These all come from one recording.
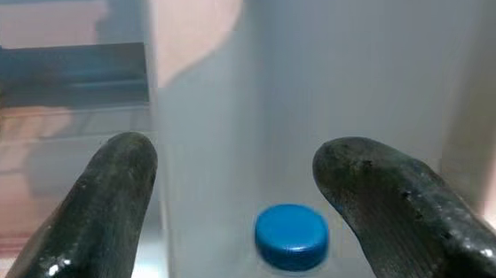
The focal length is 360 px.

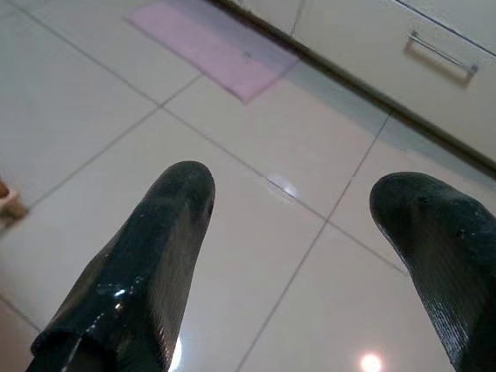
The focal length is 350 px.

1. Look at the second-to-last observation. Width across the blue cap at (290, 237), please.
Approx. 1.0 inches
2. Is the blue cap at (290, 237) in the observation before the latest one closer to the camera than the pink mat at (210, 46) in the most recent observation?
Yes
